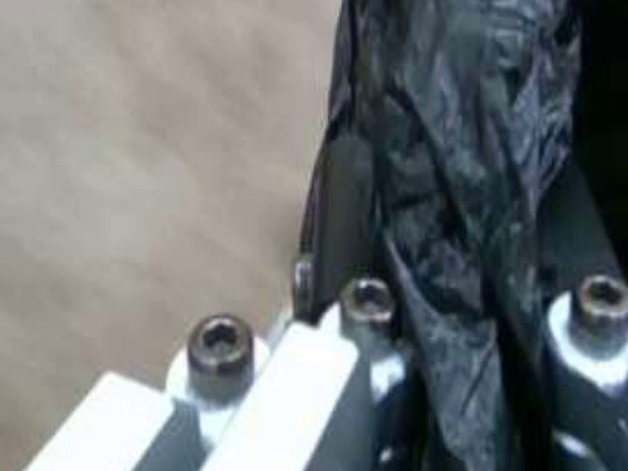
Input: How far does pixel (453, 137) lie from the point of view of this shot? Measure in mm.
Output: 101 millimetres
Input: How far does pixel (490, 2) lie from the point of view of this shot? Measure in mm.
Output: 106 millimetres
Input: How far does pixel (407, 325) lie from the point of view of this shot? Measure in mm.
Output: 98 millimetres
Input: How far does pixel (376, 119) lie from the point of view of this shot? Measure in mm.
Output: 107 millimetres
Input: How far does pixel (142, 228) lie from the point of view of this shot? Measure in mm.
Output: 616 millimetres
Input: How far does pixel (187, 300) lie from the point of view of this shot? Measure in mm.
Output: 596 millimetres
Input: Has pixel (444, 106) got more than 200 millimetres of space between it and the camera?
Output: no
